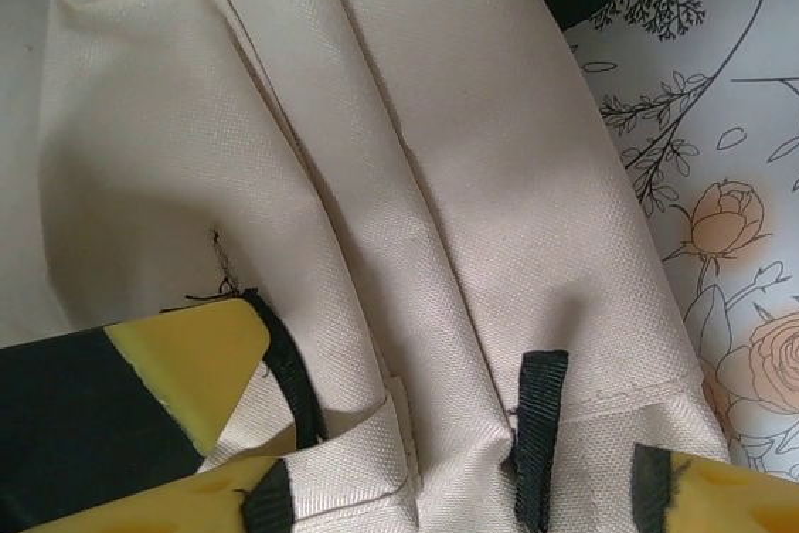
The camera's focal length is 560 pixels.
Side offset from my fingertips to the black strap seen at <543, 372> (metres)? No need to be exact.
0.02 m right.
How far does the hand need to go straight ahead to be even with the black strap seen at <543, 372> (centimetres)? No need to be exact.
~3 cm.
